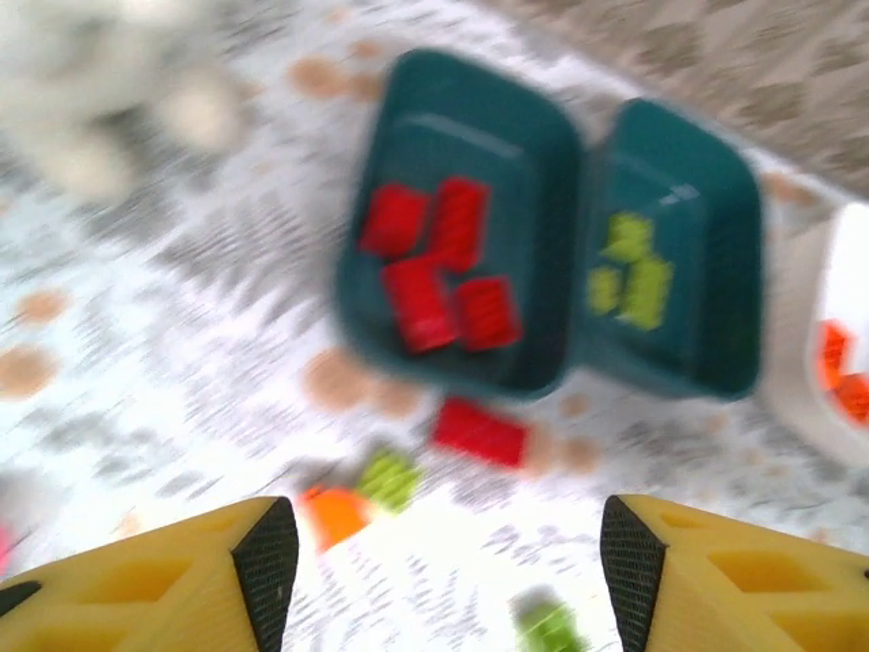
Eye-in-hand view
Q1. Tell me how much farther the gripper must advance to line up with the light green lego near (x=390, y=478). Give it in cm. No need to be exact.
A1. Close to 18 cm.

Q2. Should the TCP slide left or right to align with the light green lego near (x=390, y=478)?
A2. It's left for the light green lego near (x=390, y=478).

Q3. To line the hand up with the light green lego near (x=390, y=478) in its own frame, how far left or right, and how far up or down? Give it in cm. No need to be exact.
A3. Go 3 cm left and 15 cm down.

